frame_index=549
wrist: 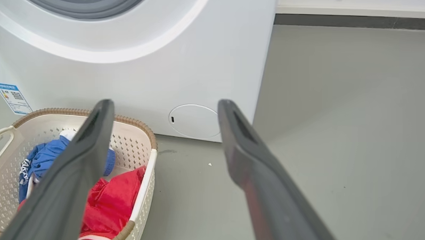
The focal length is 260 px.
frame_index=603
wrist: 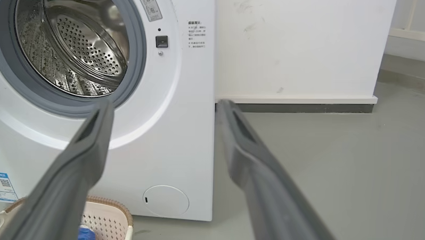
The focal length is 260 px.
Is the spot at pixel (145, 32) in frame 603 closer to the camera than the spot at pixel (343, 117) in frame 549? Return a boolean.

true

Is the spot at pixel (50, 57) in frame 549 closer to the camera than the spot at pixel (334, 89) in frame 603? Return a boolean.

true

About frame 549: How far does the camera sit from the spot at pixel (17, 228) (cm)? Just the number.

5.6

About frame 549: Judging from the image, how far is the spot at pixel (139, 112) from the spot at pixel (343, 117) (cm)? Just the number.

49.7

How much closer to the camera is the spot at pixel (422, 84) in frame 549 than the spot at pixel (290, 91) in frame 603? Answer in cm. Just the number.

37.5

